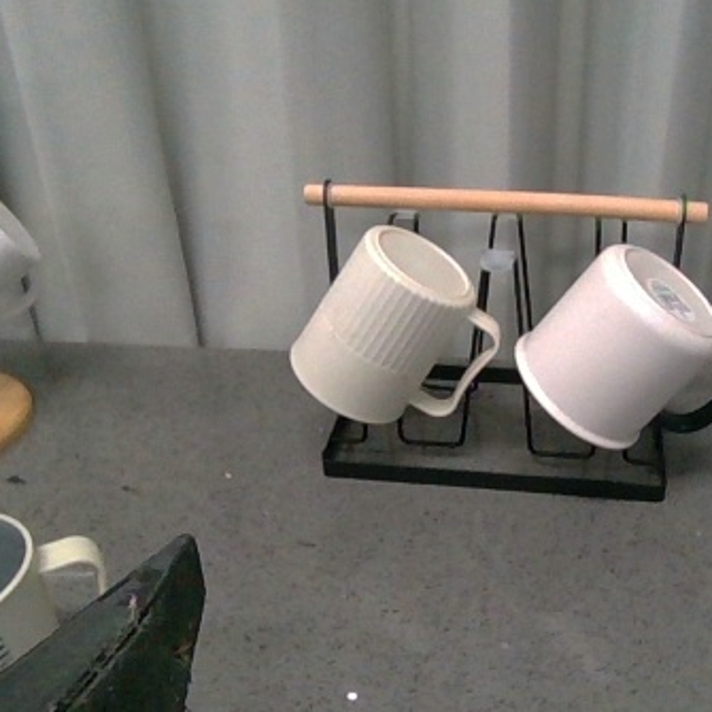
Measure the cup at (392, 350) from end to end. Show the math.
Physical span ≈ 11.4 cm
Edges: (349, 418), (452, 259)
Apparent span = √((452 − 349)² + (418 − 259)²) = 189 px
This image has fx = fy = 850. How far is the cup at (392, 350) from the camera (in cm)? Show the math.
Distance from the camera = focal length × physical span / apparent span = 850 × 11.4 / 189 = 51.3 cm
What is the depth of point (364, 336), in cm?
48.3
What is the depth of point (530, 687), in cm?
41.7
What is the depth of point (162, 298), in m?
0.695
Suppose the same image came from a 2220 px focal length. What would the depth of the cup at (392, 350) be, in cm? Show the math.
Distance from the camera = focal length × physical span / apparent span = 2220 × 11.4 / 189 = 133.9 cm
